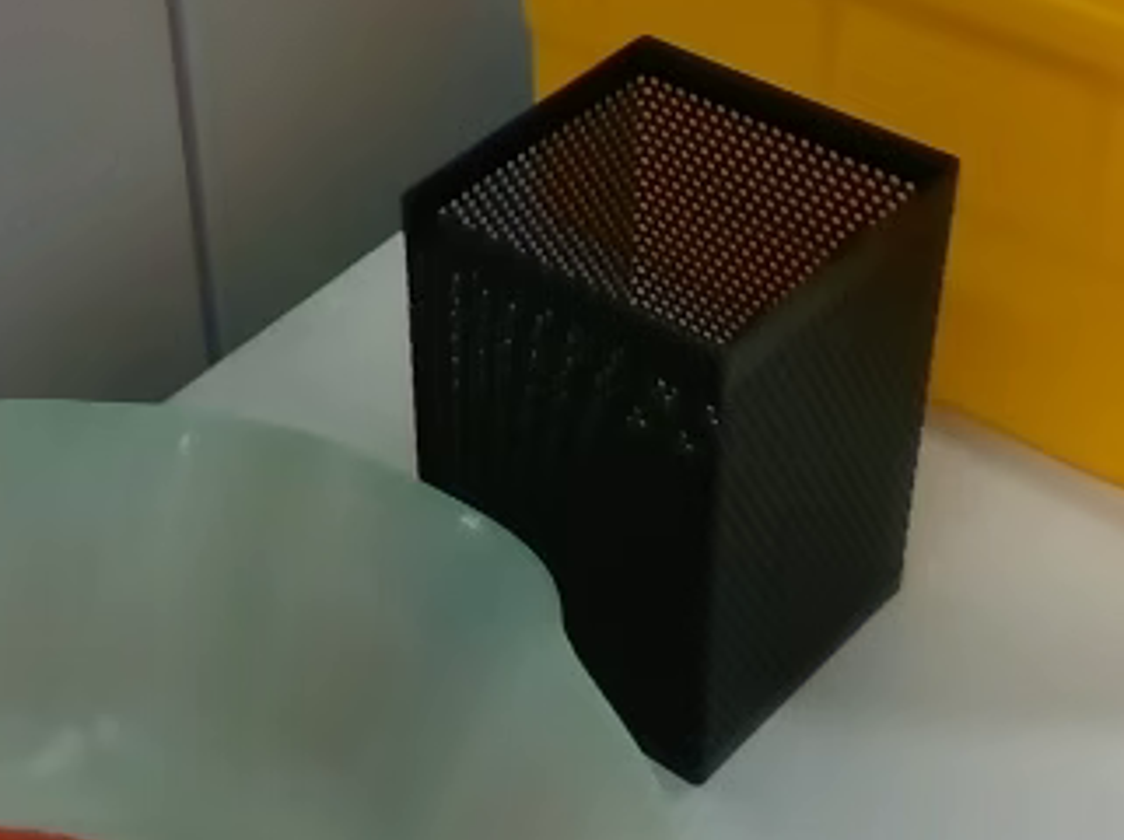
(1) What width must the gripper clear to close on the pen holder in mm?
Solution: About 104 mm across.
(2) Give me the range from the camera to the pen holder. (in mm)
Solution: Roughly 436 mm from the viewpoint.
